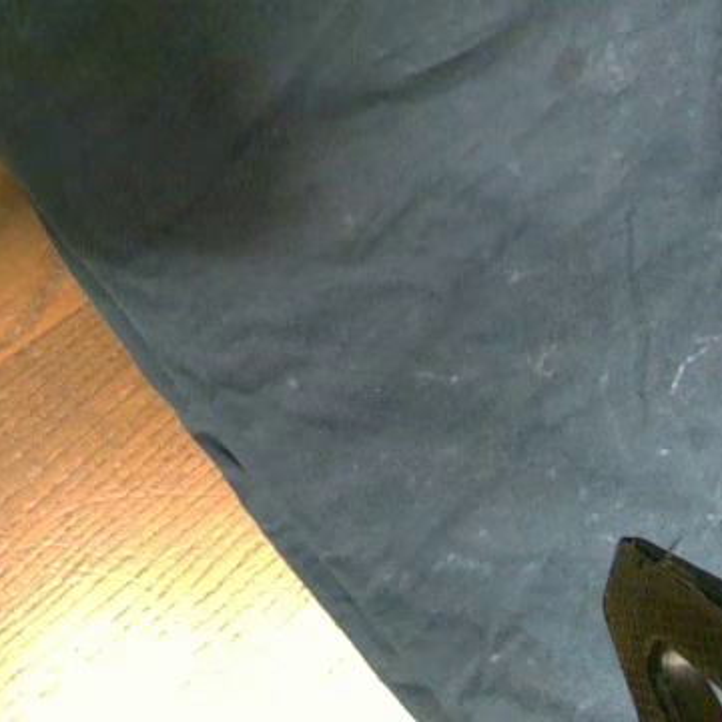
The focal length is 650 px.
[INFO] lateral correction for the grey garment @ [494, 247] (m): right by 0.068
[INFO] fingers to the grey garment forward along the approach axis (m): 0.135
